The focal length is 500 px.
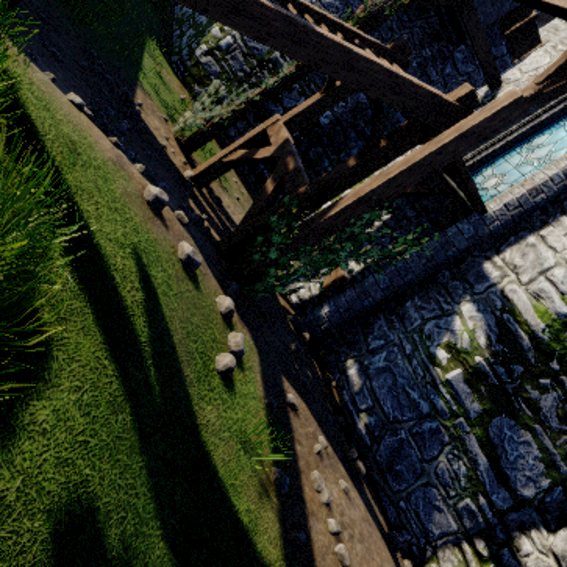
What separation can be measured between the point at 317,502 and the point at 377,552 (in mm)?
1547

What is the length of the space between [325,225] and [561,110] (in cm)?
741

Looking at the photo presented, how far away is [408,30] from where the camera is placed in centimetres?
1450

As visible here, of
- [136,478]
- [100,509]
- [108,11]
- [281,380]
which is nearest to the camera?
[100,509]

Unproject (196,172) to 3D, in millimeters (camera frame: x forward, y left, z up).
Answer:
(11324, 1980, 2592)

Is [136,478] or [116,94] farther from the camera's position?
[116,94]

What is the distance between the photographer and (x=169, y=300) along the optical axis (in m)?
5.18

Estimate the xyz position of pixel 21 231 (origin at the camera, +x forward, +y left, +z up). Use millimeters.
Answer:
(3391, 1717, 365)

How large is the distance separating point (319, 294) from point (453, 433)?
4.02 m

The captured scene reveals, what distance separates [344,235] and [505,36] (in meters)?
13.0

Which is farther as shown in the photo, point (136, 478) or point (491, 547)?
point (491, 547)

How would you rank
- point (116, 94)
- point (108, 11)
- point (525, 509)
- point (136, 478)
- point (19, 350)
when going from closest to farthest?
point (19, 350) < point (136, 478) < point (525, 509) < point (116, 94) < point (108, 11)

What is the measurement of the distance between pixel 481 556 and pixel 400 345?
362cm

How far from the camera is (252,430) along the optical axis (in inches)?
227

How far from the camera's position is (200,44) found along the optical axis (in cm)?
1587

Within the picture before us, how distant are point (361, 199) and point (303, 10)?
4585 mm

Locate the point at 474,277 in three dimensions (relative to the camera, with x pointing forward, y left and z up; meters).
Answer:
(9.62, -3.73, 0.17)

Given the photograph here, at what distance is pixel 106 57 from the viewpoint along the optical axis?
11.1 m

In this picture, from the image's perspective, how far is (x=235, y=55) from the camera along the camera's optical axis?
15.4 meters

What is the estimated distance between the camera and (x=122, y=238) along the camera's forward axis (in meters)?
4.70

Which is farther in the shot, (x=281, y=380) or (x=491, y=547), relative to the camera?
(x=491, y=547)

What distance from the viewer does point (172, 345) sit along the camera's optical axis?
4984 millimetres

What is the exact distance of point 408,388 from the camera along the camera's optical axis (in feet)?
30.5
